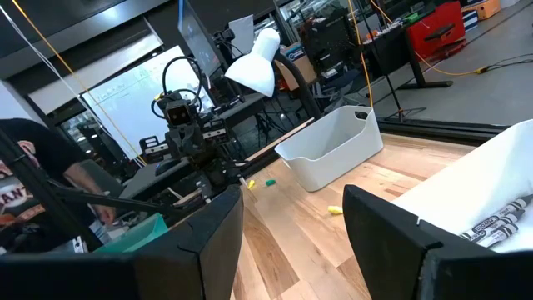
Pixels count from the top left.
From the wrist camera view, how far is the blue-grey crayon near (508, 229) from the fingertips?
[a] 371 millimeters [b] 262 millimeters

b

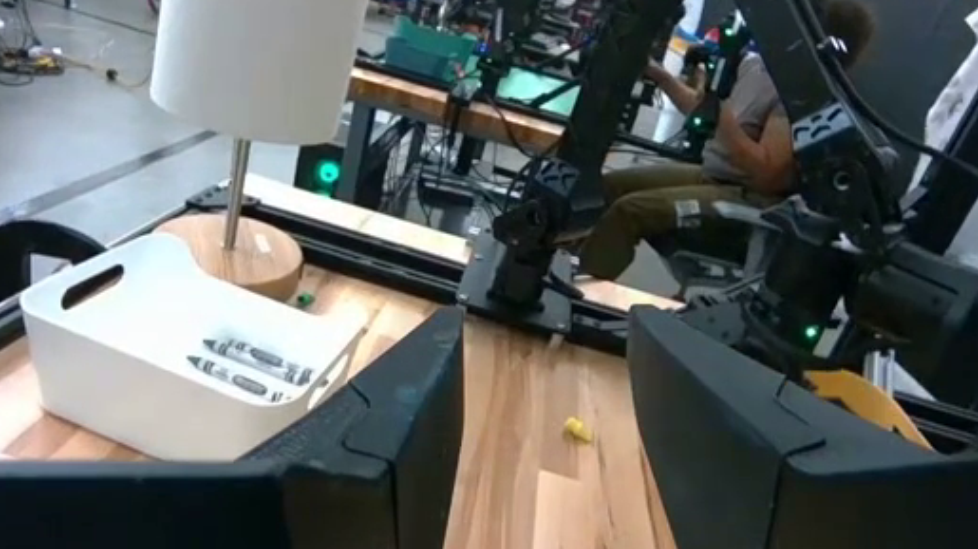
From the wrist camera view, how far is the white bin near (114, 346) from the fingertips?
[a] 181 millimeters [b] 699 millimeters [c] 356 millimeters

c

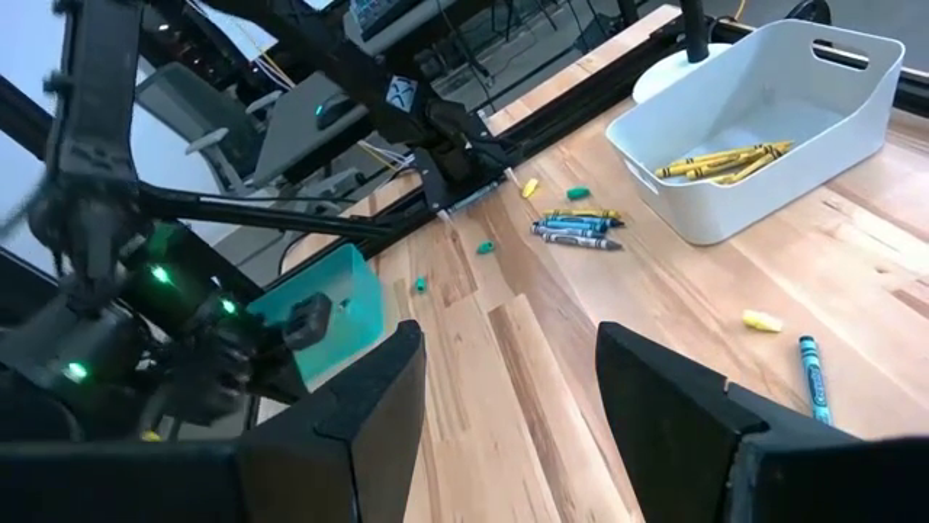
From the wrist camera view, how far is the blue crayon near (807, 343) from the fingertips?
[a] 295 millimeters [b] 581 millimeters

a

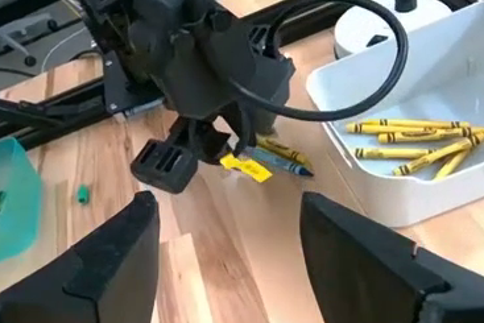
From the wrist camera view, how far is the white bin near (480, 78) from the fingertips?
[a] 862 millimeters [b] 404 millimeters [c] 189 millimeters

b

